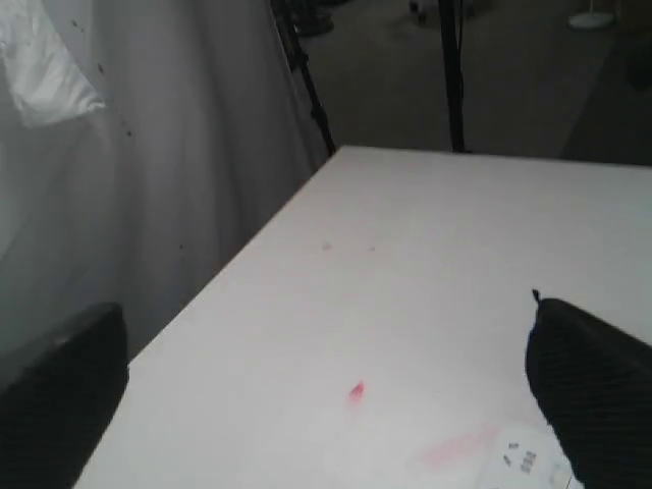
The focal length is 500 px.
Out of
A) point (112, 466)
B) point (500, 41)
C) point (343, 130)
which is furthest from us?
point (500, 41)

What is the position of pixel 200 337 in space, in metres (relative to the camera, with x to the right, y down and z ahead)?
(-0.166, 0.155, 0.674)

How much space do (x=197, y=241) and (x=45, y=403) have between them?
3.565 ft

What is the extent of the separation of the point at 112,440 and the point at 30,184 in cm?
46.5

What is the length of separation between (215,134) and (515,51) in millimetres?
2705

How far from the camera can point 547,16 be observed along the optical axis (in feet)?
11.839

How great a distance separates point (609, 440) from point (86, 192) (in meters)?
0.954

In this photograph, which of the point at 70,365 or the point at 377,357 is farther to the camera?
the point at 377,357

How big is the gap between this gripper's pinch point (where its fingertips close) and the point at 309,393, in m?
0.464

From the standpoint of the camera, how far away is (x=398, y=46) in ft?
12.446

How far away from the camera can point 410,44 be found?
3760mm

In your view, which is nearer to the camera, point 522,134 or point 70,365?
point 70,365

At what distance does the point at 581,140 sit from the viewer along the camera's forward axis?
87.79 inches

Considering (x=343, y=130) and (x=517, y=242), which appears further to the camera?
(x=343, y=130)

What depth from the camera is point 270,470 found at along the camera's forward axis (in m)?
0.491

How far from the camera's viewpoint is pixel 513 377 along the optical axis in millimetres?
511

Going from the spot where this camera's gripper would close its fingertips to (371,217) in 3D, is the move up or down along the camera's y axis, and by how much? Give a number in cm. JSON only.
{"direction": "up", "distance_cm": 3.9}

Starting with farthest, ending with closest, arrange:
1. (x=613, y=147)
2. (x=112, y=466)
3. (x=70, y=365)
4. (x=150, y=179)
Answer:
1. (x=613, y=147)
2. (x=150, y=179)
3. (x=112, y=466)
4. (x=70, y=365)

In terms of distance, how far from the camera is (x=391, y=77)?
3.325 meters

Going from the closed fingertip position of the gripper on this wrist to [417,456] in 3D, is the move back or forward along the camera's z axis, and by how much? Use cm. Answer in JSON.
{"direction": "forward", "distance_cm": 34.7}

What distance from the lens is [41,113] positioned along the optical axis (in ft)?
2.604

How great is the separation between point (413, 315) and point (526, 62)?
9.414 feet

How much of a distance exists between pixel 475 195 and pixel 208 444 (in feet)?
1.711

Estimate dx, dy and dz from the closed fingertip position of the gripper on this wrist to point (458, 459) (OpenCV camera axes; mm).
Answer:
(120, 182, 336)

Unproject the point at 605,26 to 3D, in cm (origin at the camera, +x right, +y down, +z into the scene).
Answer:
(177.6, -123.0, 319.3)

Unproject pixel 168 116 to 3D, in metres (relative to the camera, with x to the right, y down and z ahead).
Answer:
(-0.321, -0.218, 1.041)

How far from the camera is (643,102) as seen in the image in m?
2.354
